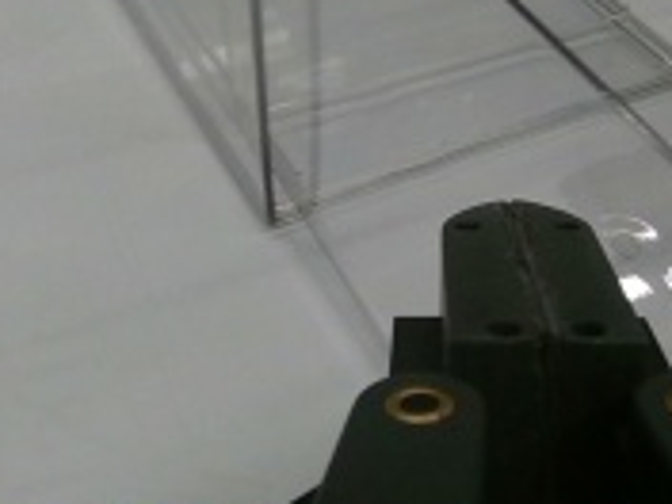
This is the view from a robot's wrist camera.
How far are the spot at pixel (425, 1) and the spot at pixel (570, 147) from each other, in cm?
8.4 cm.
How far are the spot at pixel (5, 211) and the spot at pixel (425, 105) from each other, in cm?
11.8 cm.
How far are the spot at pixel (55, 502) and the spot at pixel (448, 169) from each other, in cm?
12.6 cm.
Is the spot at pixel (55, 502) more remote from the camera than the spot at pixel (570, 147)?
No.
